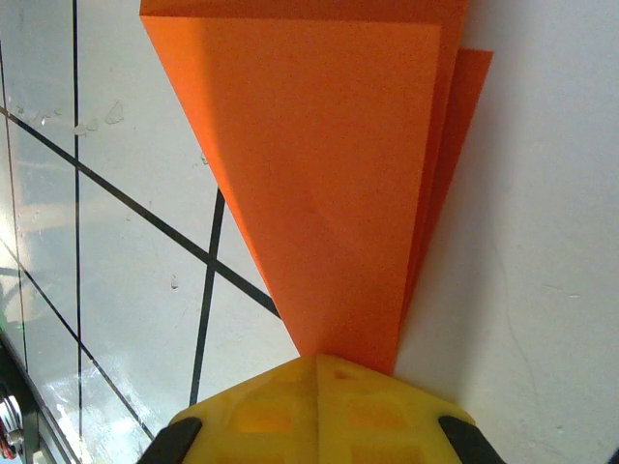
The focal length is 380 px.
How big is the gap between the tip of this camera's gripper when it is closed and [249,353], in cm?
2.8

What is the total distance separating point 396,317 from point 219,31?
0.06 meters

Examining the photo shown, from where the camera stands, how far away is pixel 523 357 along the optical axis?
2.54 inches

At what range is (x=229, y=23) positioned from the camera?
67 millimetres

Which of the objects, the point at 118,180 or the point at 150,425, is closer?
the point at 118,180

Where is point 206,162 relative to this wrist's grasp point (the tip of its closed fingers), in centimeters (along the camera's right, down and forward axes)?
(-3.2, -5.6, 1.7)

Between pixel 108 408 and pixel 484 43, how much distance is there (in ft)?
0.74

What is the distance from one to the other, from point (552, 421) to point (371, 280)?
38 millimetres

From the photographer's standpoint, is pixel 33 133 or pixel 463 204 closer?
pixel 463 204

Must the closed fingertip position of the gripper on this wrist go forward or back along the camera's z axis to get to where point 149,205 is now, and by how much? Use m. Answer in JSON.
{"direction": "forward", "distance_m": 0.042}

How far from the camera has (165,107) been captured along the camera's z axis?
11.9cm

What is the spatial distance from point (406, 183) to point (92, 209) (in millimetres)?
153

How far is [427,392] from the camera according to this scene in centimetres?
7.7

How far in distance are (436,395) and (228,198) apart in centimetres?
6.1

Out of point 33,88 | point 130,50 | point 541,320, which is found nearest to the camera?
point 541,320

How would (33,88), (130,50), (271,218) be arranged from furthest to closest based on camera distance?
(33,88)
(130,50)
(271,218)

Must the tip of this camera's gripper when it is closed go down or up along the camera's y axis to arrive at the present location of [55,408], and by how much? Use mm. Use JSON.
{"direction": "down", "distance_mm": 86}

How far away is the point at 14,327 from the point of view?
30.1 cm

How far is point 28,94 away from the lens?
7.65 inches

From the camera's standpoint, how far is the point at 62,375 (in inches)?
9.47

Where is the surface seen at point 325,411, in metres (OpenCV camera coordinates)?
(0.003, 0.030, 0.065)

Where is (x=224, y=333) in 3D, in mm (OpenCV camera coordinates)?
(-26, 30, 119)

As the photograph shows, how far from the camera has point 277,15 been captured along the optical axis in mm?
62

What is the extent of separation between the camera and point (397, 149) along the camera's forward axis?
6.1cm

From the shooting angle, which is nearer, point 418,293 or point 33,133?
point 418,293

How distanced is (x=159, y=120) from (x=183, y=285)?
5.5 cm

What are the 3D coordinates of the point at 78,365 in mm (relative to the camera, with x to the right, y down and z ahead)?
(-132, 74, 216)
